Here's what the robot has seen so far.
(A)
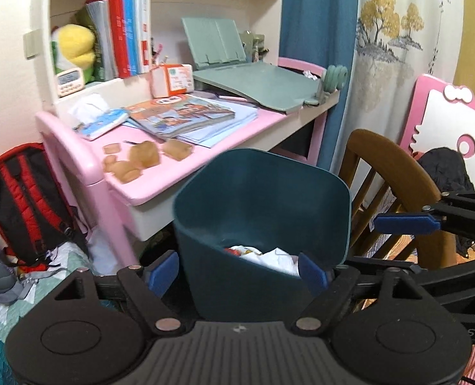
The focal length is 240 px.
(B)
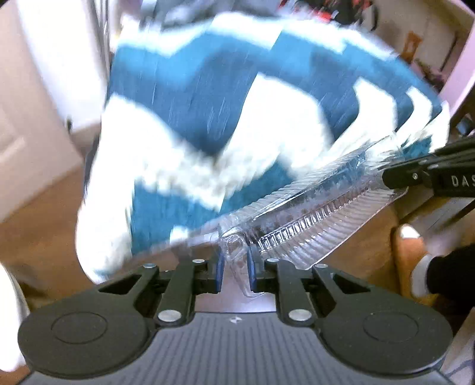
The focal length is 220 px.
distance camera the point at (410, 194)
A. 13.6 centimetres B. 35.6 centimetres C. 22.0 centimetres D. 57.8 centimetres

D. 57.8 centimetres

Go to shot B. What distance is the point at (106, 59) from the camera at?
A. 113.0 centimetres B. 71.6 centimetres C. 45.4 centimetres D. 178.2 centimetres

C. 45.4 centimetres

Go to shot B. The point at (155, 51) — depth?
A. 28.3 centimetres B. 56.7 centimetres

A. 28.3 centimetres

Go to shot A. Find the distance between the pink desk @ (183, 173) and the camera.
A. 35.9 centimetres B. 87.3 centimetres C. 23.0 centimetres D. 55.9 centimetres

A. 35.9 centimetres

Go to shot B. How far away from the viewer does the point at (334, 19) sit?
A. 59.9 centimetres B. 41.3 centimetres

B. 41.3 centimetres

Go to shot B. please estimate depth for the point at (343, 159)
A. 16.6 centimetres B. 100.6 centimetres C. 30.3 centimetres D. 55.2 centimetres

C. 30.3 centimetres

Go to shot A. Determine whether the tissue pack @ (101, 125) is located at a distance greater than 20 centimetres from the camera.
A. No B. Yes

B. Yes

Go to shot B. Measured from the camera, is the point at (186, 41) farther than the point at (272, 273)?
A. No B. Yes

B. Yes

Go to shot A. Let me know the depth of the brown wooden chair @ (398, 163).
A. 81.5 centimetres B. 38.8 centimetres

B. 38.8 centimetres

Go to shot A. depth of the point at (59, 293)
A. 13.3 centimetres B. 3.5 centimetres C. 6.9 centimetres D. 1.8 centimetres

C. 6.9 centimetres

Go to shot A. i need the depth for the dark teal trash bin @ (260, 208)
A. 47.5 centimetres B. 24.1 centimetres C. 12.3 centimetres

A. 47.5 centimetres

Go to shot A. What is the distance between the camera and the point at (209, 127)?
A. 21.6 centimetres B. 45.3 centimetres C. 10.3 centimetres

B. 45.3 centimetres

